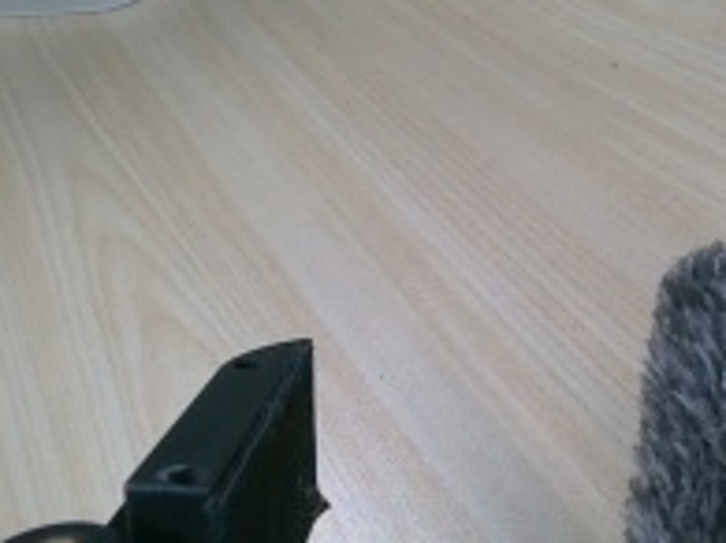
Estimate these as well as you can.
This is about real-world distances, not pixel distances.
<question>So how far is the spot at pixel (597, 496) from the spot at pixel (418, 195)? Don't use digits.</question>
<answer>four inches</answer>
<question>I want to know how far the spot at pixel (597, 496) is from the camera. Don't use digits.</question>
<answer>six inches</answer>
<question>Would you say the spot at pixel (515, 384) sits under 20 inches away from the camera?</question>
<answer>yes</answer>
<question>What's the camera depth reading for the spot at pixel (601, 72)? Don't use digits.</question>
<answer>eight inches</answer>
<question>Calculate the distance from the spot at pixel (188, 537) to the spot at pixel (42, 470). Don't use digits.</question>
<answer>six inches</answer>
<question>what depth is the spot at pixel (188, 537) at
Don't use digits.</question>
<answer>three inches</answer>
